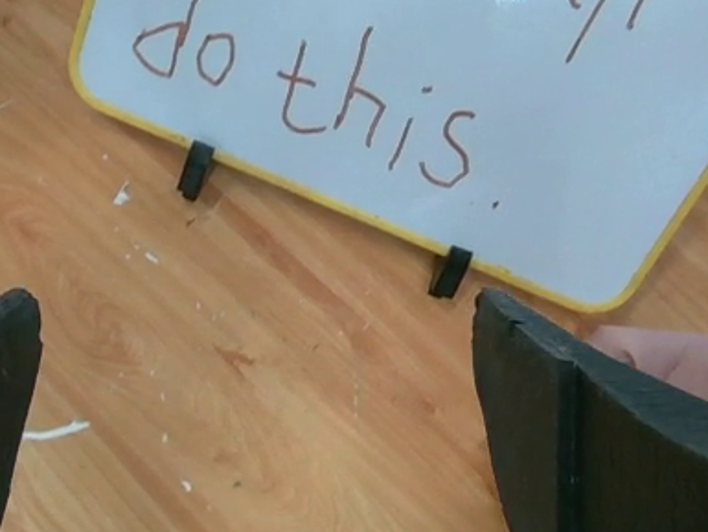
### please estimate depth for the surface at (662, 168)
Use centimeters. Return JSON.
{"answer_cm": 43.3}

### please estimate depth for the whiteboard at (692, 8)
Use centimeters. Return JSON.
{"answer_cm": 39.4}

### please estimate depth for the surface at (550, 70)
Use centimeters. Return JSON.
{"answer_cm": 41.3}

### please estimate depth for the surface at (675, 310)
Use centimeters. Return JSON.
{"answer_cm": 53.0}

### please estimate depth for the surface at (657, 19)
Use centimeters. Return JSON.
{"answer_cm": 39.7}

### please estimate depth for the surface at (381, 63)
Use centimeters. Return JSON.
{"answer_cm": 41.6}

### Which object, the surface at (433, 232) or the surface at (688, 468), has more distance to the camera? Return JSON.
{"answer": "surface at (433, 232)"}

